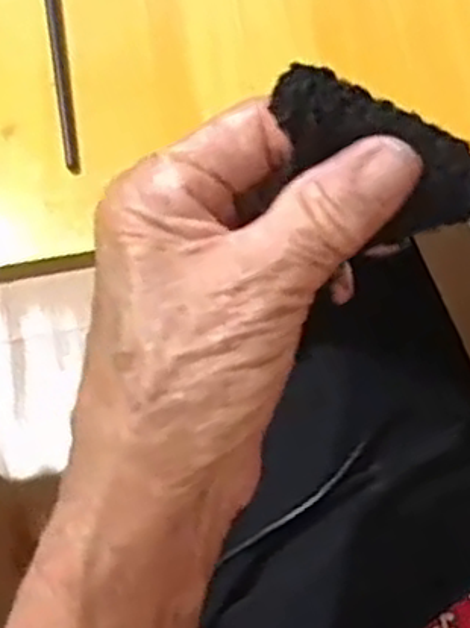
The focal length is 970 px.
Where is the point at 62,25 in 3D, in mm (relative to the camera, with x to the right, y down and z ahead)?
(-76, -129, 436)

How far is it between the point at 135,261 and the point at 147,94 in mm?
185

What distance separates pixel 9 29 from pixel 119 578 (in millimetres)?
276

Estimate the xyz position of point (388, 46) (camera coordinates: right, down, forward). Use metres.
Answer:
(0.067, -0.117, 0.414)

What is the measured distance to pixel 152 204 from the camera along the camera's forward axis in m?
0.255

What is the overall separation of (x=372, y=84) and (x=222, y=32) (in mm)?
72

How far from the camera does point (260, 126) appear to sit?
10.32 inches

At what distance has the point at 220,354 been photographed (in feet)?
0.784

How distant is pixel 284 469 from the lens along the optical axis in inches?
16.15

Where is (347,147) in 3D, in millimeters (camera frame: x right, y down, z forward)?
(30, -44, 253)

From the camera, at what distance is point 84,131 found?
16.23 inches

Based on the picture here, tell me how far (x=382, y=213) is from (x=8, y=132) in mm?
219

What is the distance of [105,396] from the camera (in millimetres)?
243

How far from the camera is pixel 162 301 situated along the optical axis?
0.804 ft

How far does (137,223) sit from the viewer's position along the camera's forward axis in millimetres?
253

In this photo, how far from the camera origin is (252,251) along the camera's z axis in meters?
0.247
